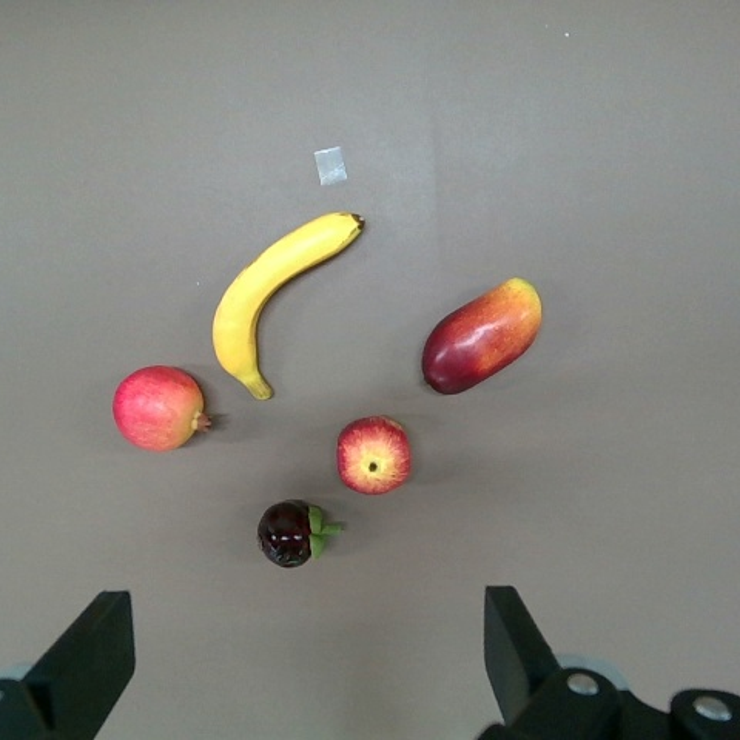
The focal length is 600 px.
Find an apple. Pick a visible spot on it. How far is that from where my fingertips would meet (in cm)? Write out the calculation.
Where the fingertips would meet: pixel (312, 602), depth ≈ 16.4 cm
Apple: pixel (373, 457), depth ≈ 52.0 cm
Forward = object depth - fingertip depth = 52.0 - 16.4 = 35.6 cm
Right of the fingertips ≈ 3.1 cm
Down from the fingertips ≈ 0.8 cm
Distance = √(forward² + right² + down²) = √(35.6² + 3.1² + 0.8²) = 35.7 cm
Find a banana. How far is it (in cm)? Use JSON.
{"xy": [250, 292], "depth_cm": 52.1}
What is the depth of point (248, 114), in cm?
53.1
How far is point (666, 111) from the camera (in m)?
0.51
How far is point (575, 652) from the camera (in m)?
0.61
